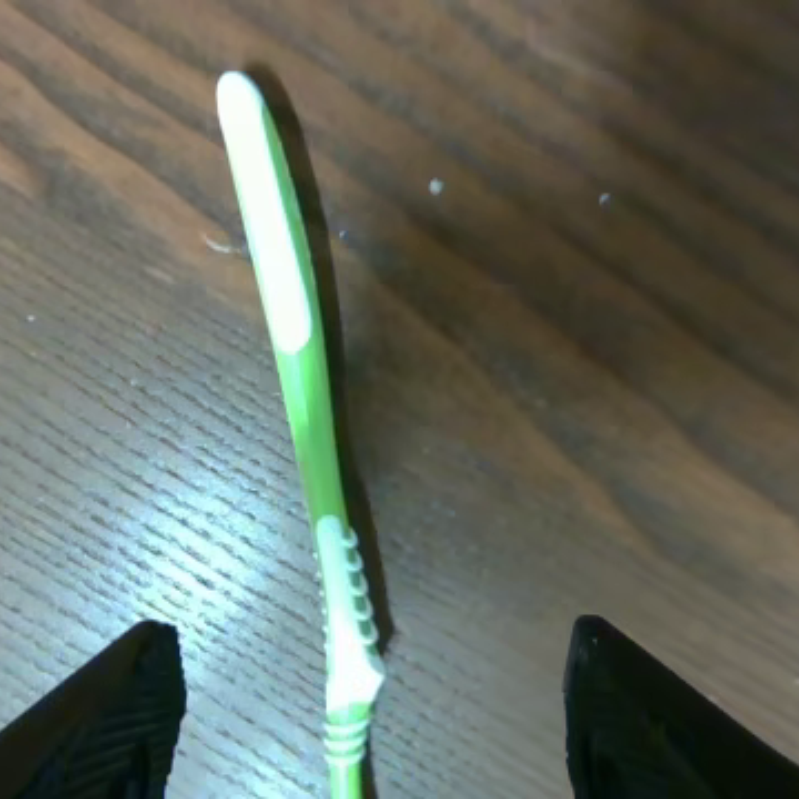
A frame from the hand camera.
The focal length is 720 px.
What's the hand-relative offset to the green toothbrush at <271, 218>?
Left 14 mm, up 44 mm, forward 63 mm
